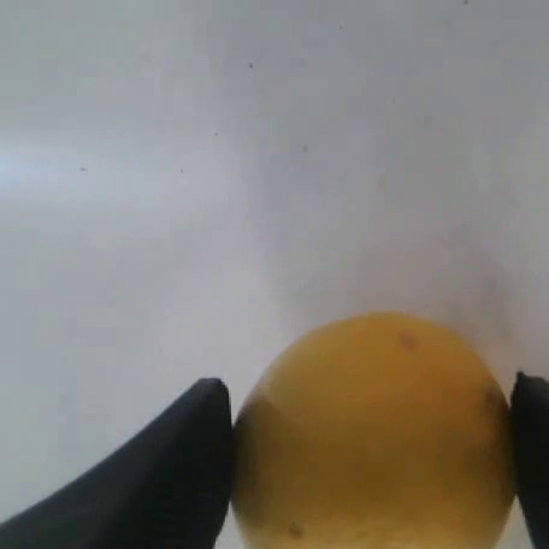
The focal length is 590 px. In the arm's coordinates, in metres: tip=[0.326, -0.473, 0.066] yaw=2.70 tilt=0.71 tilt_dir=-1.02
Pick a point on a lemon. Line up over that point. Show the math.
Lemon: at (372, 446)
Where the gripper would land: (372, 420)
Gap right in the picture ~ 0.011 m
Gap up in the picture ~ 0.001 m
Picture right, in the arm's axes = (cos(yaw), sin(yaw)) = (cos(2.70), sin(2.70)) = (-0.904, 0.427)
Picture up, in the arm's axes = (-sin(yaw), cos(yaw)) = (-0.427, -0.904)
Move = gap right * picture right + gap up * picture up = 0.011 * (-0.904, 0.427) + 0.001 * (-0.427, -0.904) = (-0.010, 0.004) m
New position = tip + move = (0.326, -0.473) + (-0.010, 0.004) = (0.316, -0.469) m
Distance to move = sqrt((-0.010)**2 + 0.004**2) = 0.011 m
Lined up to begin with (within 0.02 m)? 0.011 < 0.02, so yes
